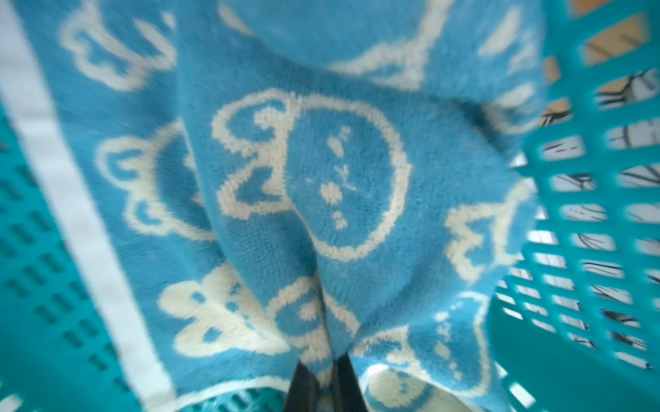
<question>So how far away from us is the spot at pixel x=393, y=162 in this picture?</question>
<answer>The depth is 72 millimeters.</answer>
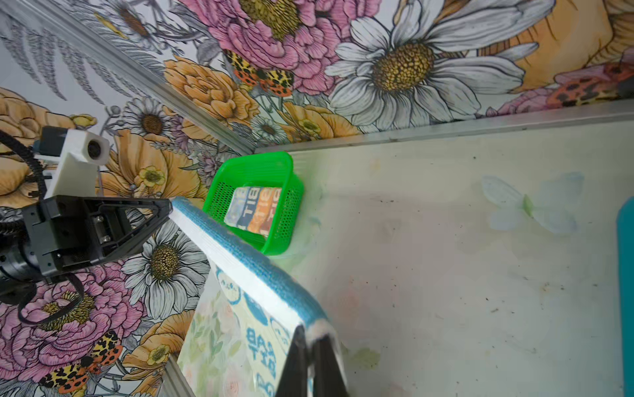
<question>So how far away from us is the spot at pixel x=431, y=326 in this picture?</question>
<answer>The depth is 334 millimeters.</answer>
